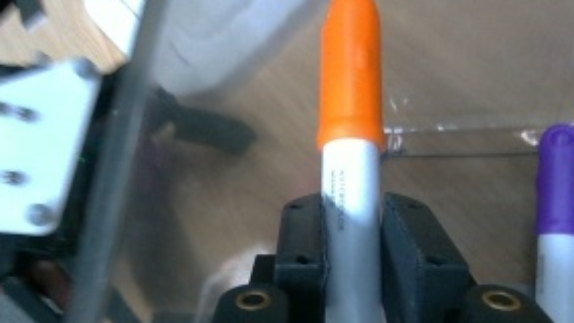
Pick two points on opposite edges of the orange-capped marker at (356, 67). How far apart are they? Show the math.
Physical size ≈ 1.6 cm
Endpoints: (322, 67), (380, 67)
Apparent size = 380 - 322 = 58 px
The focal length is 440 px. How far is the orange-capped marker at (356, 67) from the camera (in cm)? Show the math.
Depth = focal length * physical size / apparent size = 440 * 1.6 / 58 = 12.1 cm
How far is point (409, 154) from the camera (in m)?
0.218
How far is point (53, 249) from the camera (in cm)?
17.8
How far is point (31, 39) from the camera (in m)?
0.346
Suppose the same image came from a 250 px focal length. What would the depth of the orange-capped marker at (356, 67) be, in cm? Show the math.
Depth = focal length * physical size / apparent size = 250 * 1.6 / 58 = 6.9 cm
